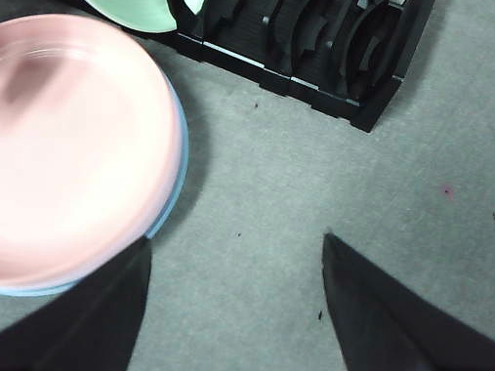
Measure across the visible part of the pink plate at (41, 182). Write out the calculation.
Physical size: about 19.8 cm
Edges: (47, 15), (49, 286)
Apparent size = sqrt((49 - 47)^2 + (286 - 15)^2) = 271 px
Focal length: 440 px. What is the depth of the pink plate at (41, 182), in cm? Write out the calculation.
Depth = focal length * physical size / apparent size = 440 * 19.8 / 271 = 32.1 cm
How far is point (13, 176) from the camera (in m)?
0.33
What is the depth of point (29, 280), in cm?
27.6
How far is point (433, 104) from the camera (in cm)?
36.2
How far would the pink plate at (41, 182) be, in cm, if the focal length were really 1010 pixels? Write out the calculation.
Depth = focal length * physical size / apparent size = 1010 * 19.8 / 271 = 73.8 cm
